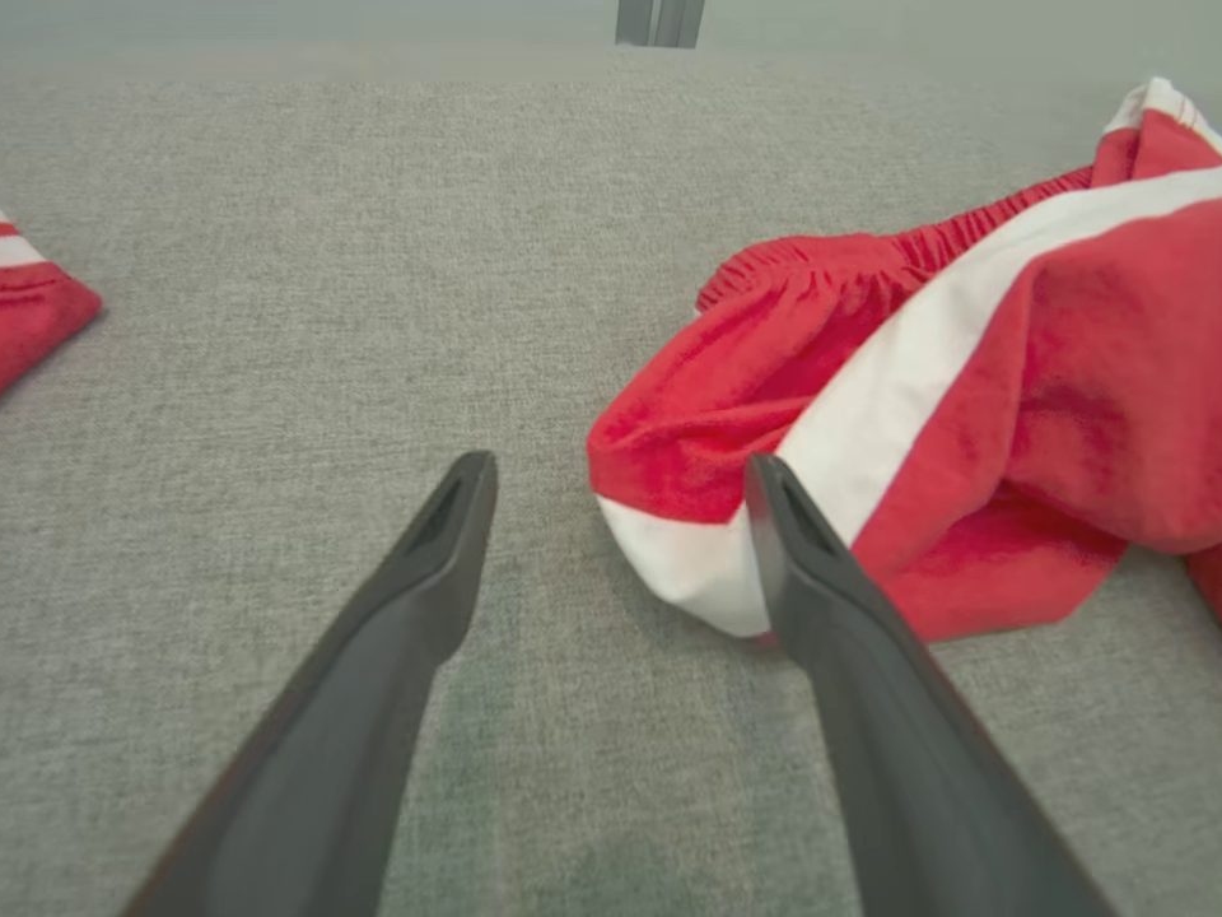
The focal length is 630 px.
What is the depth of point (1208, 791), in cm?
12.4
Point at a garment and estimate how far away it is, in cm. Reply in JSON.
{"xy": [1046, 380], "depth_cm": 11.4}
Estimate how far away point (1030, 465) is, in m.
0.120
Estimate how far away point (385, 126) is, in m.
0.222
